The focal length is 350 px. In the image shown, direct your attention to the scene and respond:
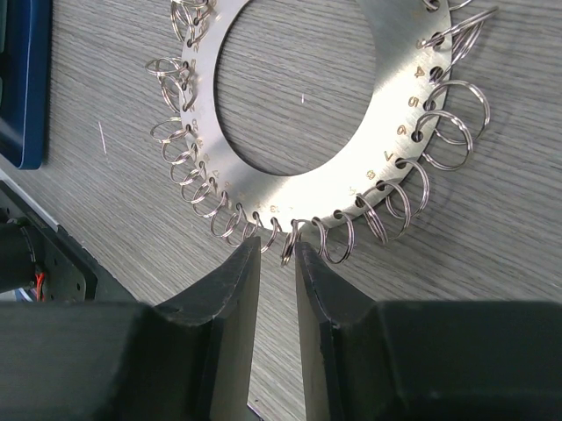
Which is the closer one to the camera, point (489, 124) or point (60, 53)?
point (489, 124)

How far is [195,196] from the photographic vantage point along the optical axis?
202mm

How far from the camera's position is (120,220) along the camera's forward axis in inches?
9.84

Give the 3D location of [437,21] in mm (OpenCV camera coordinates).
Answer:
(55, -67, 121)

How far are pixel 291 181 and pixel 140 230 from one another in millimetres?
130

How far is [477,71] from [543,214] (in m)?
0.053

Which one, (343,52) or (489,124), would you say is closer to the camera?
(489,124)

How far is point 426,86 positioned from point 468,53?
1.6 centimetres

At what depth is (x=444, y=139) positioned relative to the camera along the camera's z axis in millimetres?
125

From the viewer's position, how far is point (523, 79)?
110 mm

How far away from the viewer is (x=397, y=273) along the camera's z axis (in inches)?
5.57

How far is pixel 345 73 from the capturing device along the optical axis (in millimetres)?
142

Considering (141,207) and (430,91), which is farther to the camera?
(141,207)

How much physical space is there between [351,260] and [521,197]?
0.068 meters

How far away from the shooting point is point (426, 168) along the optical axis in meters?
0.131

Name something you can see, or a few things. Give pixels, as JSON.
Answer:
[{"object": "keyring", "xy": [351, 167]}]

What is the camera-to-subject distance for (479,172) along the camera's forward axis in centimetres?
12.1

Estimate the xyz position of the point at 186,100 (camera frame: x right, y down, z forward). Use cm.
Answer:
(-5.4, -6.2, 19.3)
